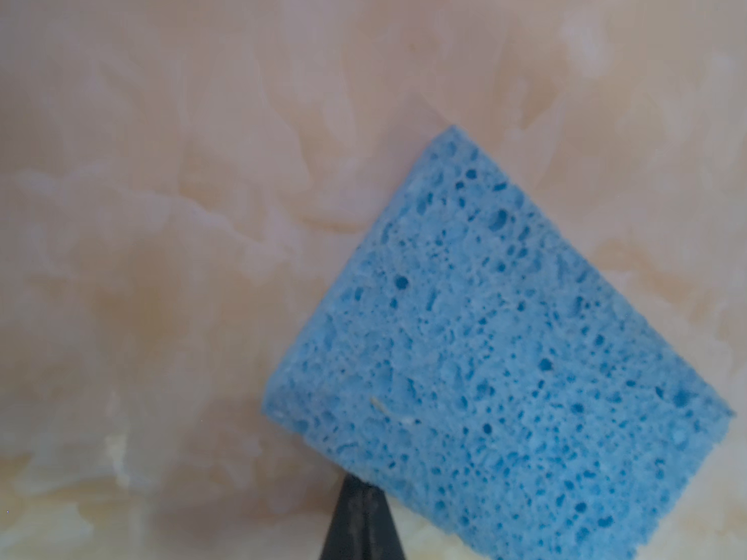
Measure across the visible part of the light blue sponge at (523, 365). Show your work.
Real size ≈ 7.9 cm
Endpoints: (420, 513), (592, 267)
Apparent size = √((592 − 420)² + (513 − 267)²) = 300 px
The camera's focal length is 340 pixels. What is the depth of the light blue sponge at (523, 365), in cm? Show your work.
Depth = focal length × real size / apparent size = 340 × 7.9 / 300 = 9.0 cm
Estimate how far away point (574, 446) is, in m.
0.097
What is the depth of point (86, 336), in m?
0.081
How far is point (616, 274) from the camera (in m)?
0.103
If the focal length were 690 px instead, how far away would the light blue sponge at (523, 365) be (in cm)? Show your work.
Depth = focal length × real size / apparent size = 690 × 7.9 / 300 = 18.2 cm
